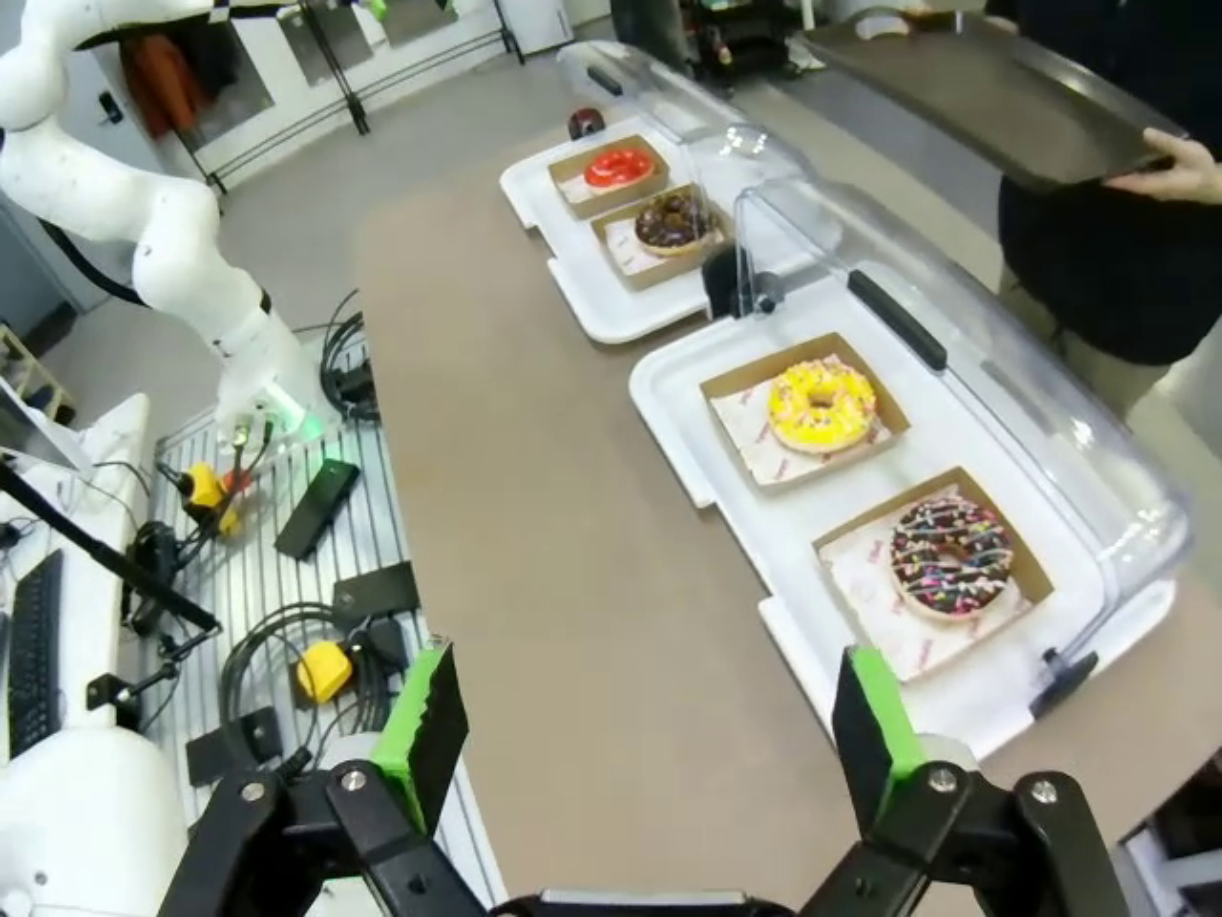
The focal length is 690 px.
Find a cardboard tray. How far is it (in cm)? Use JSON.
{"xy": [829, 344], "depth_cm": 61.6}
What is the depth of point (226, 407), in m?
0.94
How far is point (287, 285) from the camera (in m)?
2.65
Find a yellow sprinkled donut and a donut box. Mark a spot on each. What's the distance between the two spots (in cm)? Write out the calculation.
Yellow sprinkled donut: pixel (821, 405), depth ≈ 59.6 cm
Donut box: pixel (919, 644), depth ≈ 45.9 cm
Offset across the image ≈ 18.8 cm
Depth offset = 59.6 - 45.9 = 13.7 cm
Total distance = √(offset across the image² + depth offset²) = √(18.8² + 13.7²) = 23.3 cm
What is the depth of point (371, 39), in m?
3.38
